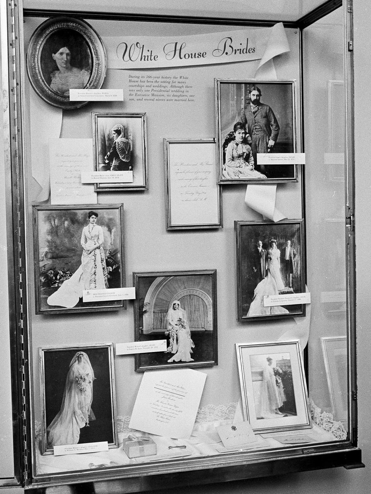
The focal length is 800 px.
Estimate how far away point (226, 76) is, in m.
2.136
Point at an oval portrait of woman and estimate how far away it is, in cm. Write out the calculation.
Position in the image: (65, 60)
Endpoints: (58, 107), (70, 17)
Apparent size = √((70 − 58)² + (107 − 17)²) = 91 px
Actual size ≈ 22.7 cm
Depth = focal length × actual size ÷ apparent size = 800 × 22.7 ÷ 91 = 199.6 cm
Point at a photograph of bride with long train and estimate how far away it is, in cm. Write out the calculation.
Position in the image: (269, 268)
Endpoints: (265, 317), (273, 222)
Apparent size = √((273 − 265)² + (317 − 222)²) = 95 px
Actual size ≈ 25.7 cm
Depth = focal length × actual size ÷ apparent size = 800 × 25.7 ÷ 95 = 216.4 cm
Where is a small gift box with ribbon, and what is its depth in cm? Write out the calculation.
Position in the image: (139, 446)
Endpoints: (122, 444), (156, 448)
Apparent size = √((156 − 122)² + (448 − 444)²) = 34 px
Actual size ≈ 8.6 cm
Depth = focal length × actual size ÷ apparent size = 800 × 8.6 ÷ 34 = 202.4 cm
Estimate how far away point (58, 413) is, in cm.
202.5
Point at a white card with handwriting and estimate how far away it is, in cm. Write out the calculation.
Position in the image: (168, 402)
Endpoints: (141, 430), (198, 371)
Apparent size = √((198 − 141)² + (430 − 371)²) = 82 px
Actual size ≈ 21.4 cm
Depth = focal length × actual size ÷ apparent size = 800 × 21.4 ÷ 82 = 208.8 cm
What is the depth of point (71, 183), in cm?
205.6
